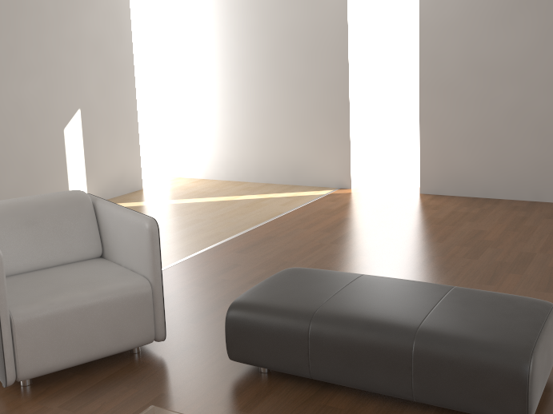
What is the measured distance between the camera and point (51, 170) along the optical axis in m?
6.39

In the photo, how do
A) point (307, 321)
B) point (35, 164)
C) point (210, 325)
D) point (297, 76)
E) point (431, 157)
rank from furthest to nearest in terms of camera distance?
point (297, 76) > point (431, 157) > point (35, 164) > point (210, 325) > point (307, 321)

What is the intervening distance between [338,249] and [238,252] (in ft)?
2.33

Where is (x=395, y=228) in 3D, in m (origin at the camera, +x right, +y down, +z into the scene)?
(0.93, 0.16, 5.57)

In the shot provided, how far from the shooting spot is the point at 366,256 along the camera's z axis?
4.85 m

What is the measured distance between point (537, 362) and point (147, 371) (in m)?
1.66

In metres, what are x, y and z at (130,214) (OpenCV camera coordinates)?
(-0.71, 0.04, 3.45)

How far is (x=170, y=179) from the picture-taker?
8.05 meters

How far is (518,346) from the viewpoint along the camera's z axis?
2.60 meters

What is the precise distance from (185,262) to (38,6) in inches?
113

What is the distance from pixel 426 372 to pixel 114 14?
17.7 ft

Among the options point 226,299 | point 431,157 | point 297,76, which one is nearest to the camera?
point 226,299

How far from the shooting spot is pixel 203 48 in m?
7.63

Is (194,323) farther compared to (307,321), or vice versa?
(194,323)

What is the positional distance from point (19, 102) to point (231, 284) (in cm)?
286

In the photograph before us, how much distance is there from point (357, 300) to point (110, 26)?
485 centimetres

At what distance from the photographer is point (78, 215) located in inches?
146

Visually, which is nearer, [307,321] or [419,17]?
[307,321]

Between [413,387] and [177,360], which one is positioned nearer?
[413,387]

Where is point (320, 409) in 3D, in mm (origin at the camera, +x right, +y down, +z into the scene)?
(173, 802, 2865)

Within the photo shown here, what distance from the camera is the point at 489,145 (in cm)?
639

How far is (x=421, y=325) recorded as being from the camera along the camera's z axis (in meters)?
2.78

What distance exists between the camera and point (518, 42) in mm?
6076
